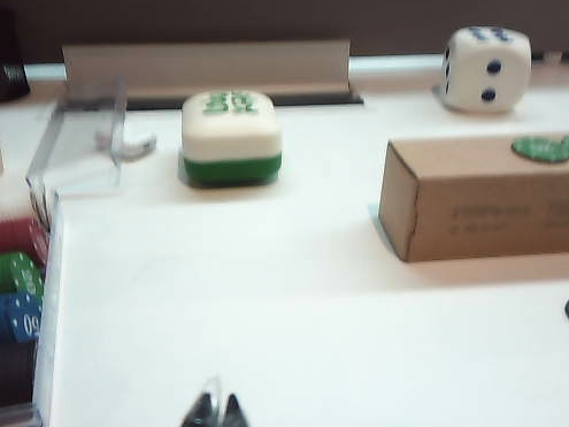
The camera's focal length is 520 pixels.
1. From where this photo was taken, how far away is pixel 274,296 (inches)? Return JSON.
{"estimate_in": 13.2}
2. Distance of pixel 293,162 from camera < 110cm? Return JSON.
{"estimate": true}
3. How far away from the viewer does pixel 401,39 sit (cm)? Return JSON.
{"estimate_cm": 72.5}
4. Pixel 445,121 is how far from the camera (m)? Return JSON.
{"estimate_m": 0.593}
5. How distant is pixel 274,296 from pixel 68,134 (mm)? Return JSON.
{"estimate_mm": 328}
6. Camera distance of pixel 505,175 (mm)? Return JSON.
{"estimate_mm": 345}
